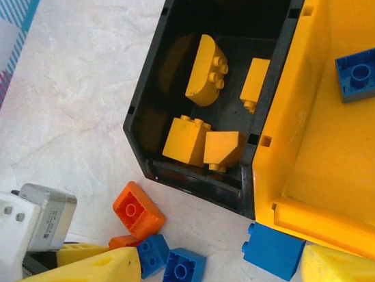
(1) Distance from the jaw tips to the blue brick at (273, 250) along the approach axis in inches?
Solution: 3.3 in
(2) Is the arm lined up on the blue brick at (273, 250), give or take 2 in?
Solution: no
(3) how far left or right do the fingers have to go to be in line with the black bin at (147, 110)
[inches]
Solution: left 2.4 in
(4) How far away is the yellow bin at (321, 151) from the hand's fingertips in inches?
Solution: 6.4 in
